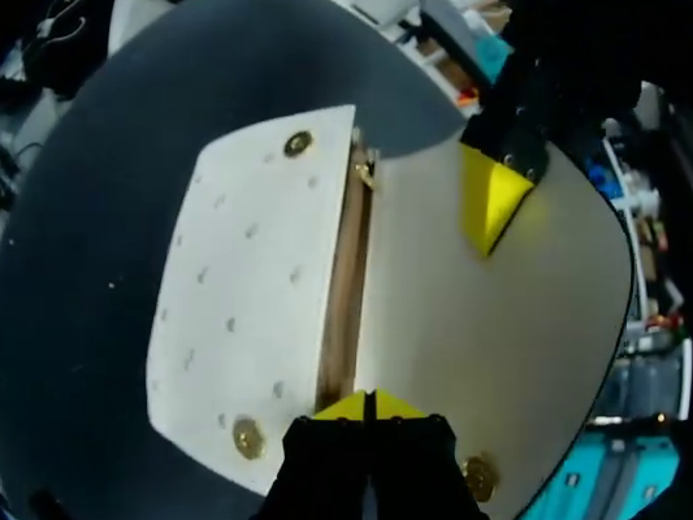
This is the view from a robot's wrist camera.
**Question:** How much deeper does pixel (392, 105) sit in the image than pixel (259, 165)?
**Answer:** 26.6 cm.

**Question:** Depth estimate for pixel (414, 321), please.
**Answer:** 12.5 cm.

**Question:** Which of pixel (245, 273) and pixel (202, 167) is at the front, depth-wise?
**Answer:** Pixel (245, 273).

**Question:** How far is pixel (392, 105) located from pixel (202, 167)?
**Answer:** 35.7 cm.

